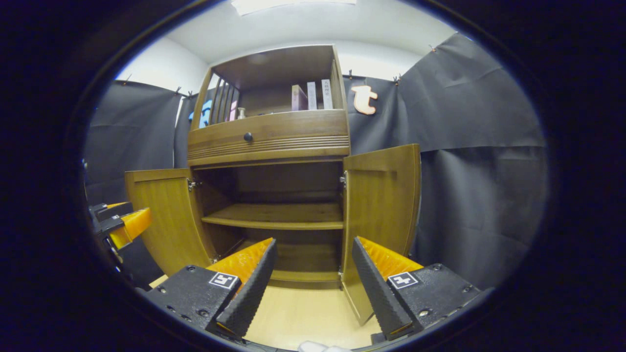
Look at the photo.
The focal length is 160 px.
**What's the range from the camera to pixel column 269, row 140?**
41.3 centimetres

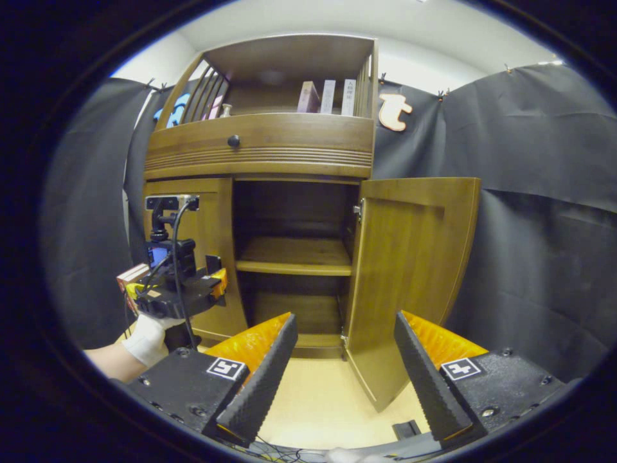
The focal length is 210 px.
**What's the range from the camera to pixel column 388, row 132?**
85.5 centimetres

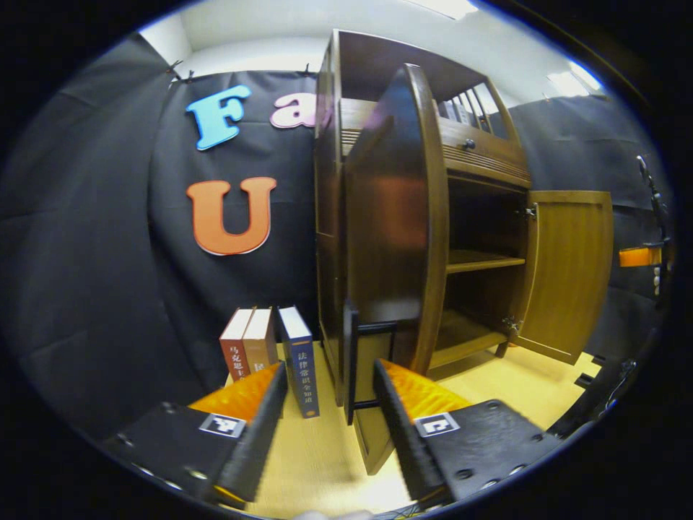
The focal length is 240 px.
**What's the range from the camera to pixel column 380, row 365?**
12.9 centimetres

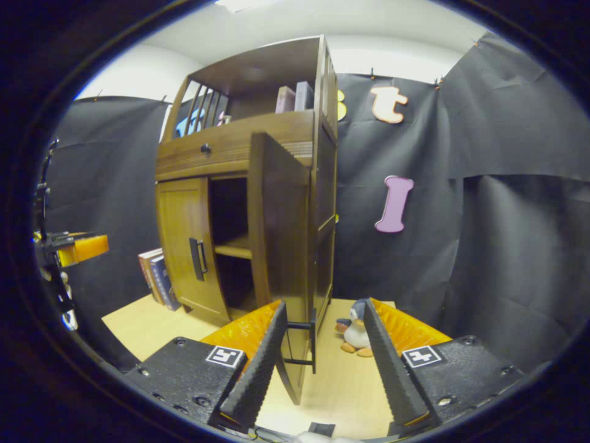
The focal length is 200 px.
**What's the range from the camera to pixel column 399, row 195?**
79.5 centimetres

